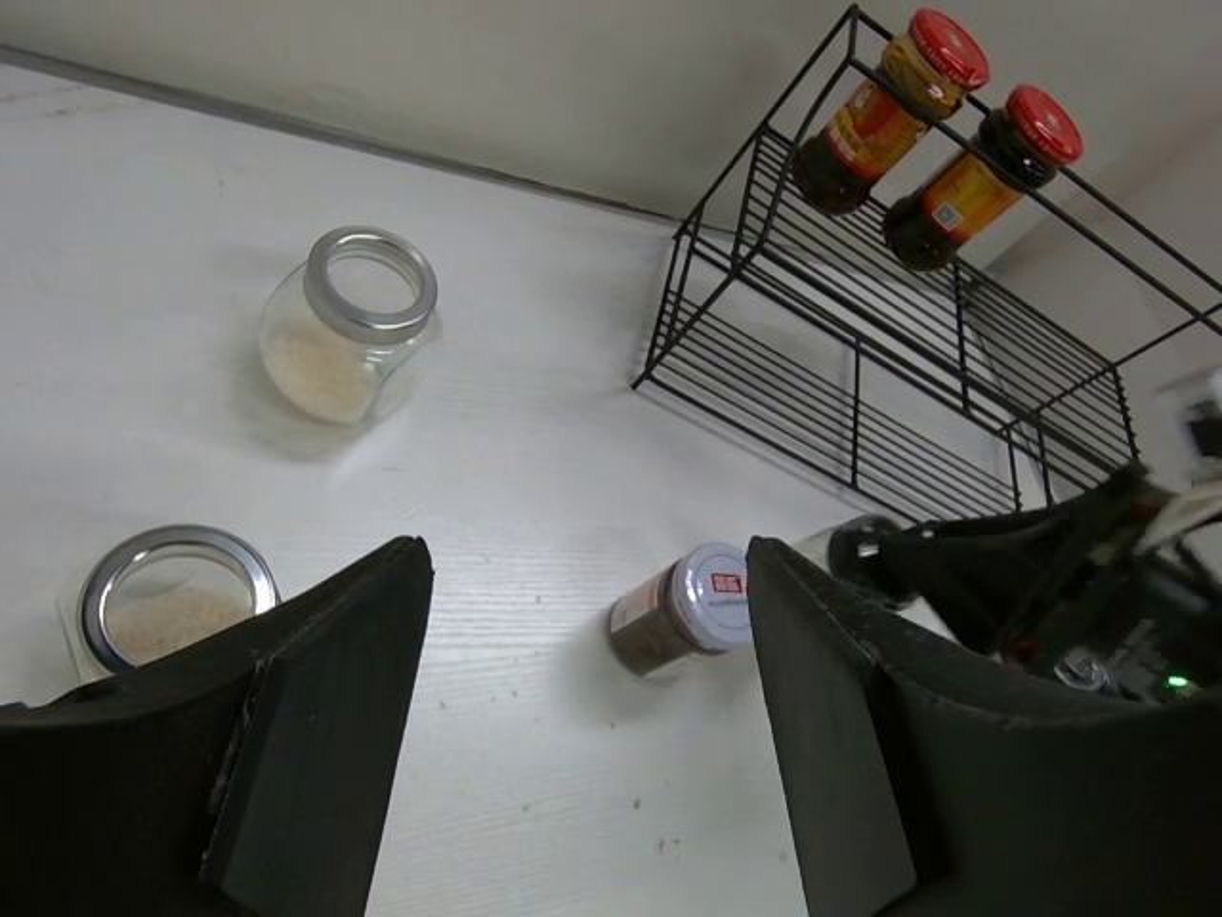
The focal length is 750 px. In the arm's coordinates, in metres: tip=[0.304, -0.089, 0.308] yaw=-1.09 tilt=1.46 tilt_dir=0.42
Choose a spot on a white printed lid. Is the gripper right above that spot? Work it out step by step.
White printed lid: at (711, 577)
Spot straight below the gripper: (340, 780)
Offset right in the image: about 0.169 m
Offset up in the image: about 0.106 m
Image right, in the arm's axes = (cos(yaw), sin(yaw)) = (cos(-1.09), sin(-1.09)) = (0.462, -0.887)
Image up, in the arm's axes = (-sin(yaw), cos(yaw)) = (0.887, 0.462)
Move = offset right * image right + offset up * image up = 0.169 * (0.462, -0.887) + 0.106 * (0.887, 0.462) = (0.172, -0.101) m
Goal = tip + move = (0.304, -0.089) + (0.172, -0.101) = (0.476, -0.190) m
Distance to move = sqrt(0.172^2 + (-0.101)^2) = 0.199 m
Lined up (within 0.02 m)? 0.199 >= 0.02, so no
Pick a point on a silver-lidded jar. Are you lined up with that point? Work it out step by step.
Silver-lidded jar: at (176, 583)
Spot straight below the gripper: (340, 780)
Offset right in the image: about -0.098 m
Offset up in the image: about 0.086 m
Image right, in the arm's axes = (cos(yaw), sin(yaw)) = (cos(-1.09), sin(-1.09)) = (0.462, -0.887)
Image up, in the arm's axes = (-sin(yaw), cos(yaw)) = (0.887, 0.462)
Move = offset right * image right + offset up * image up = -0.098 * (0.462, -0.887) + 0.086 * (0.887, 0.462) = (0.031, 0.127) m
Goal = tip + move = (0.304, -0.089) + (0.031, 0.127) = (0.335, 0.038) m
Distance to move = sqrt(0.031^2 + 0.127^2) = 0.131 m
Lined up (within 0.02 m)? 0.131 >= 0.02, so no
